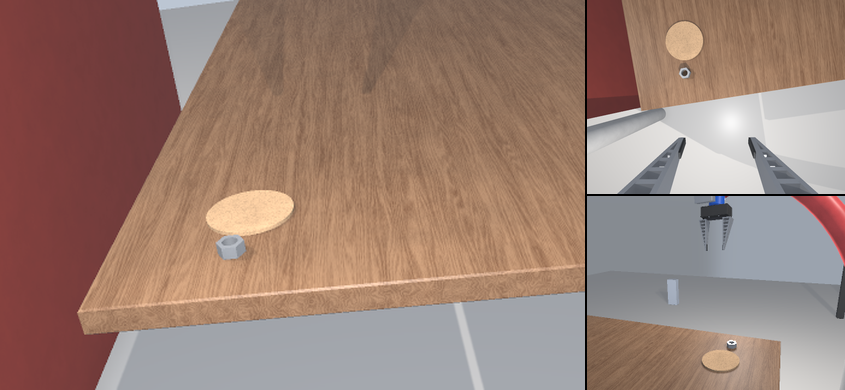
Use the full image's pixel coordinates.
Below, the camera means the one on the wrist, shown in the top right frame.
The coaster at (684, 40) is to the right of the end effector, true? No.
How far sideways, vertically and forward or back is the nut at (682, 72) from the tool tip (centimetres)? Left 9.1 cm, up 2.4 cm, forward 28.8 cm.
How far does the hand need to go straight ahead to be even with the coaster at (684, 40) (centimetres)? 31.0 cm.
